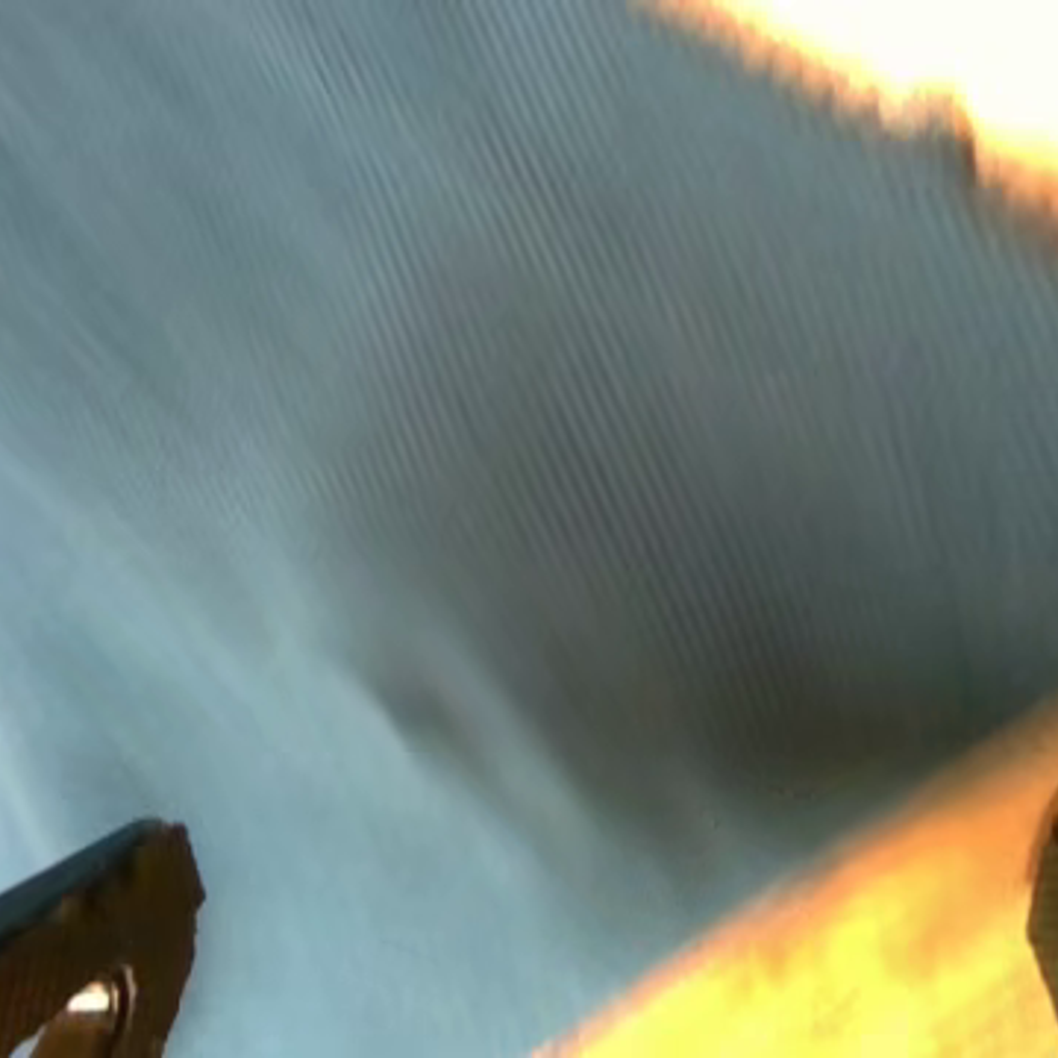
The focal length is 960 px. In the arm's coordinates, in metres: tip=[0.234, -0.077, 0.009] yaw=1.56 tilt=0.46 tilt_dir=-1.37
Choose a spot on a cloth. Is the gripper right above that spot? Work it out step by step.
Cloth: pixel (433, 459)
Going straight down, the gripper lands at: (695, 745)
Offset right in the picture ≈ -0.034 m
Offset up in the picture ≈ 0.029 m
Picture right, in the arm's axes = (cos(yaw), sin(yaw)) = (cos(1.56), sin(1.56)) = (0.011, 1.000)
Picture up, in the arm's axes = (-sin(yaw), cos(yaw)) = (-1.000, 0.011)
Move = offset right · picture right + offset up · picture up = -0.034 · (0.011, 1.000) + 0.029 · (-1.000, 0.011) = (-0.029, -0.034) m
Goal = tip + move = (0.234, -0.077) + (-0.029, -0.034) = (0.205, -0.111) m
Distance to move = √((-0.029)² + (-0.034)²) = 0.045 m
Lined up (within 0.02 m)? 0.045 ≥ 0.02, so no
